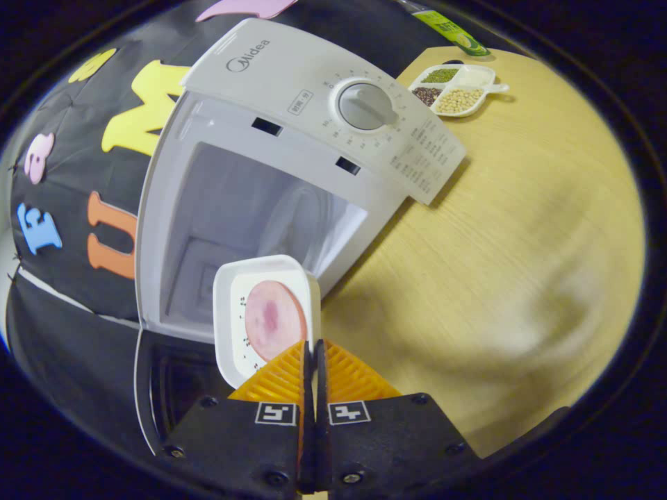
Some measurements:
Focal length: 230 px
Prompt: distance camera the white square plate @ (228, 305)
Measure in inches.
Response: About 8.3in.

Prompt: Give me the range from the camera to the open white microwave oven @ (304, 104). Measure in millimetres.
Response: About 112mm.

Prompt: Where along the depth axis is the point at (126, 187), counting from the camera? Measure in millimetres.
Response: About 375mm.

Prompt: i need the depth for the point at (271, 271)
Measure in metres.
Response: About 0.186m.

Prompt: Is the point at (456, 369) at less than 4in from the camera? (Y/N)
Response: N.

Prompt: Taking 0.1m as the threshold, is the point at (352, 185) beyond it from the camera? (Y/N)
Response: Y.

